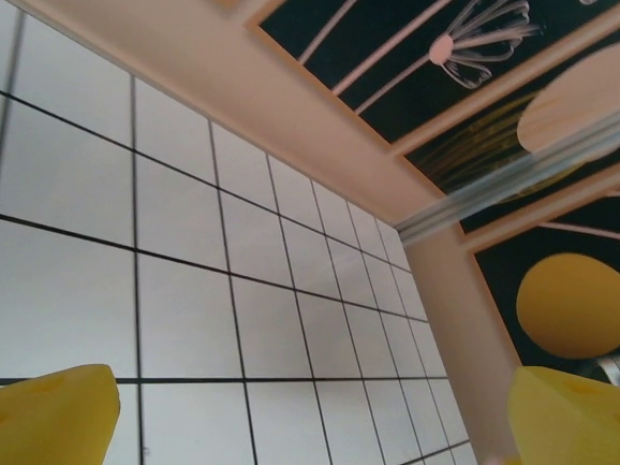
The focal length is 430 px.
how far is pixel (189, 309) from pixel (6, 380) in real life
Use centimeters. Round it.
14 cm

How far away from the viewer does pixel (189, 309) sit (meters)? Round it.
0.35 m

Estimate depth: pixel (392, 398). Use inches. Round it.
22 in

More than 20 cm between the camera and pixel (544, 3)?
Yes

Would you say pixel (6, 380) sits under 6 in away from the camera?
No

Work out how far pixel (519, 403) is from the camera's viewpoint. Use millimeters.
95 mm

